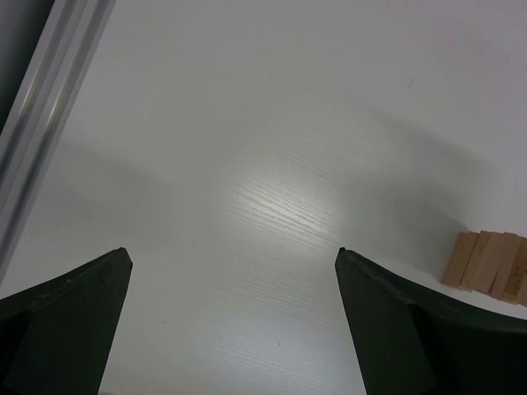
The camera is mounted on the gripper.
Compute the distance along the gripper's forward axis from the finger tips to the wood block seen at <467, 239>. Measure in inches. approximately 6.9 in
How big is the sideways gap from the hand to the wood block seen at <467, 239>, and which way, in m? right 0.292 m
